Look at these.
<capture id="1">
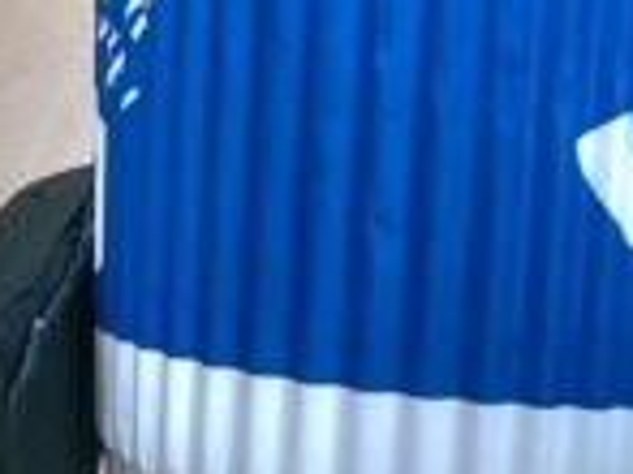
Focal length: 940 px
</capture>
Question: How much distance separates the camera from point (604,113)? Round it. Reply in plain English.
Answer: That's 0.06 m.

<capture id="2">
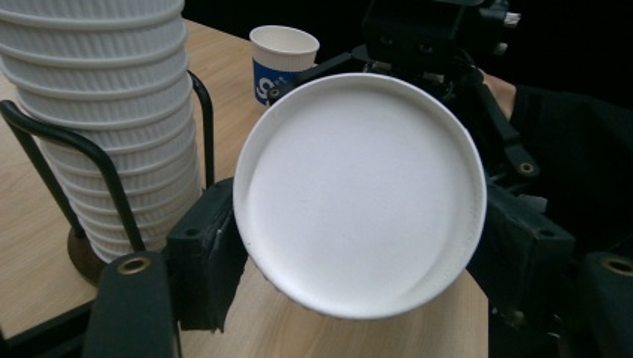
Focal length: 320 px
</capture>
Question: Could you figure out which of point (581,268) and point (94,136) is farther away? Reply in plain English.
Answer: It's point (94,136).

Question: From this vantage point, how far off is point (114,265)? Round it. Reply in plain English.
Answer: Point (114,265) sits about 0.06 m away.

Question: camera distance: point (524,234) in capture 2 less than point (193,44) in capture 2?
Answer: yes

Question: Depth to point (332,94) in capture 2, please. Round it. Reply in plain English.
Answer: It's roughly 0.08 m from the lens.

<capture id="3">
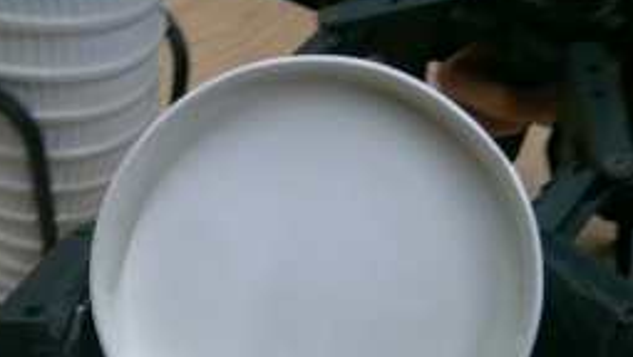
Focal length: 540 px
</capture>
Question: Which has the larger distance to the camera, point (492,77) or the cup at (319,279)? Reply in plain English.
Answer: Point (492,77) is further away.

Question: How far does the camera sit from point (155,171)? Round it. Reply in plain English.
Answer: About 0.07 m from the camera.

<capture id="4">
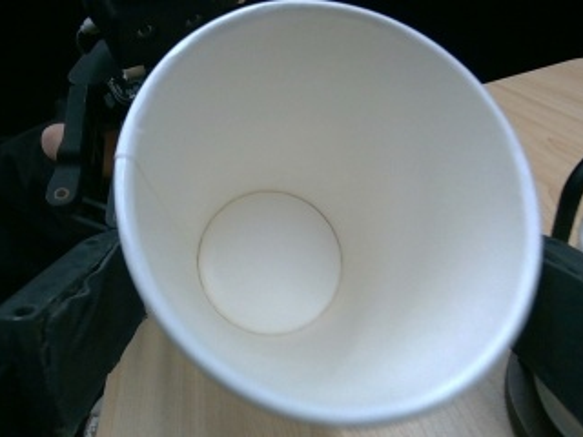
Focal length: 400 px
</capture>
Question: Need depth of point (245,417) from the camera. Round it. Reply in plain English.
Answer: It's roughly 0.22 m from the lens.

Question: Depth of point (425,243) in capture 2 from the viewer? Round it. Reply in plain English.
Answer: Looks like 0.07 m.

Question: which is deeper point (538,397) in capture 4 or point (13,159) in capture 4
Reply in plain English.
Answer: It's point (13,159) in capture 4.

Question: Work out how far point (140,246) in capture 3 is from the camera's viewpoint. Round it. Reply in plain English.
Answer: Around 0.07 m.

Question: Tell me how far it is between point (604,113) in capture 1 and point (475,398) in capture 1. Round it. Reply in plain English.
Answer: About 0.02 m.

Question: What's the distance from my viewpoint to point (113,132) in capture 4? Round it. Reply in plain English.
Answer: It's about 0.16 m away.

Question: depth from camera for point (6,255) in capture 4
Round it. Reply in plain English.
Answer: 0.28 m or so.

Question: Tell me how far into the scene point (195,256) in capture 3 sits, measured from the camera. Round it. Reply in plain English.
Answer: The camera is 0.07 m from point (195,256) in capture 3.

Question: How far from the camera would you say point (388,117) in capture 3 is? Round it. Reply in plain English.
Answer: 0.07 m from the camera.

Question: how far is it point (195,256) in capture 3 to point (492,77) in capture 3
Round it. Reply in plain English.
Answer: Roughly 0.17 m.

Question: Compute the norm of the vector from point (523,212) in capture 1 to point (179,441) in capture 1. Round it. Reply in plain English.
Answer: Roughly 0.03 m in a straight line.

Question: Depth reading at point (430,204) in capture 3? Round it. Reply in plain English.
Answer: Looks like 0.07 m.

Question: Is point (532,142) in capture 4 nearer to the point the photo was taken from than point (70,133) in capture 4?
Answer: no

